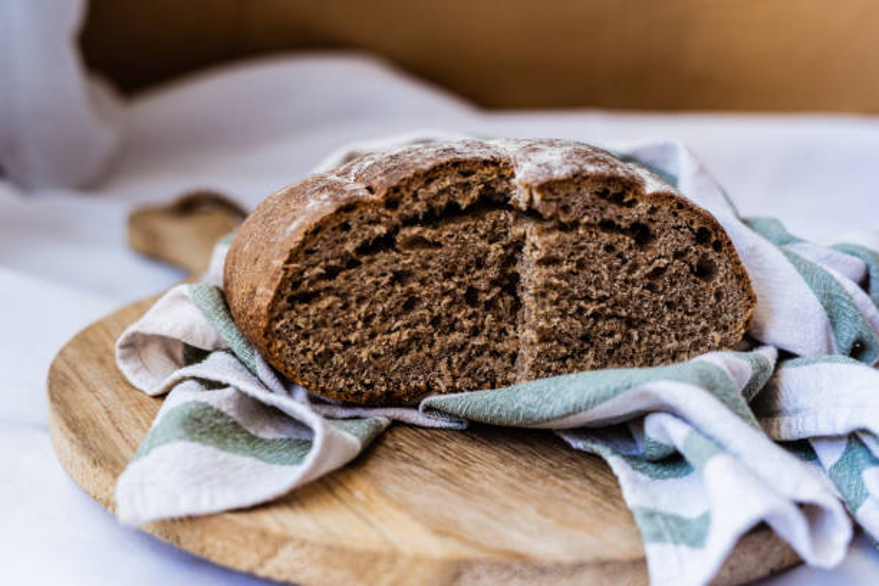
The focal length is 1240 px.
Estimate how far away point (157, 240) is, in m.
0.64
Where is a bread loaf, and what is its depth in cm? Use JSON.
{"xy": [478, 270], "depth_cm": 43.9}
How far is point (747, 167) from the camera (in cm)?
76.8
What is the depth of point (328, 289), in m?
0.43
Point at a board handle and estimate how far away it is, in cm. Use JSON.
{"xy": [184, 229], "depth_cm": 64.6}
